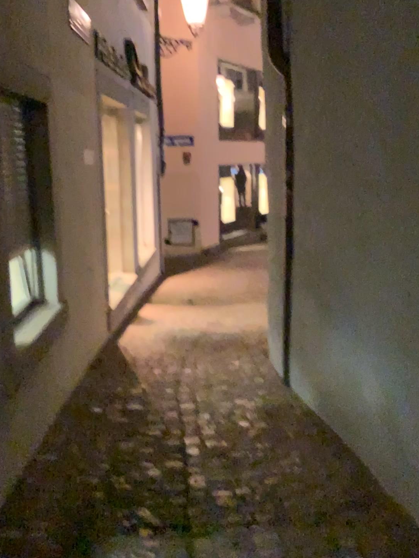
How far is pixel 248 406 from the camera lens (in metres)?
3.93

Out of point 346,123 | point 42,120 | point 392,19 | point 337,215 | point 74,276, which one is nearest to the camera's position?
point 392,19

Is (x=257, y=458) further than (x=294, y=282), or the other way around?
(x=294, y=282)

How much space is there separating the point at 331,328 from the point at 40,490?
1651mm

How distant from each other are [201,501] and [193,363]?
2284 millimetres

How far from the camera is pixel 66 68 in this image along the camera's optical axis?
3.73 metres

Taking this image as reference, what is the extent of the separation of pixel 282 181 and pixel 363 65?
1.56m

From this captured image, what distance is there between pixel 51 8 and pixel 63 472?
2491 mm

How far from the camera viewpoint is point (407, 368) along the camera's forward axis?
2.43 meters

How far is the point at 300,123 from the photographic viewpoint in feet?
11.6

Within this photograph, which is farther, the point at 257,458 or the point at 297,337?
the point at 297,337

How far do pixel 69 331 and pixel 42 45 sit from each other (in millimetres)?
1647

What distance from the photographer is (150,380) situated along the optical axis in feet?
14.9

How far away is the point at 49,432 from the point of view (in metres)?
3.37

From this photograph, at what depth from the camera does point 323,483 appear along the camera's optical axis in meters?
2.82

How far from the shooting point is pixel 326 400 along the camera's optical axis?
3.48 m

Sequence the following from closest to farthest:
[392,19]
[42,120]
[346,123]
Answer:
[392,19]
[346,123]
[42,120]

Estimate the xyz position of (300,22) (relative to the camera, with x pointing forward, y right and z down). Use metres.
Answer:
(3.28, 0.49, -1.39)

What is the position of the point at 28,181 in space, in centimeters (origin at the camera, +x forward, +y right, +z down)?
(323, -95, -51)

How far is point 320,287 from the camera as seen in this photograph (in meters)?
3.49

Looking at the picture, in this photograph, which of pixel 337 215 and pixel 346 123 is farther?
pixel 337 215

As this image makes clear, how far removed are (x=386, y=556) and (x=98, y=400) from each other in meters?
2.23

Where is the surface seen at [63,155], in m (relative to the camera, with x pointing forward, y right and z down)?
(3.71, -0.88, -0.75)
